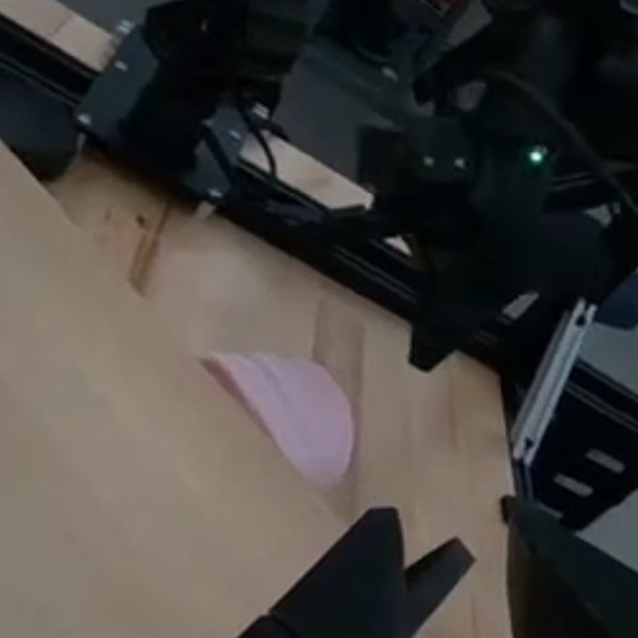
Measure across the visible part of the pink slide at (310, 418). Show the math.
Physical size ~ 10.1 cm
Endpoints: (252, 354), (349, 461)
Size in the image = sqrt((349 - 252)**2 + (461 - 354)**2) = 144 px
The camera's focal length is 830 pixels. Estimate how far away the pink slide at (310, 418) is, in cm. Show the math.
Depth = focal length * physical size / size in the image = 830 * 10.1 / 144 = 58.2 cm
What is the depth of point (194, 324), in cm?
56.8
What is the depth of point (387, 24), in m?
2.865
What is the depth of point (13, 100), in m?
0.574
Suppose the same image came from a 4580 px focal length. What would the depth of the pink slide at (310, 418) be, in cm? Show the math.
Depth = focal length * physical size / size in the image = 4580 * 10.1 / 144 = 321.2 cm
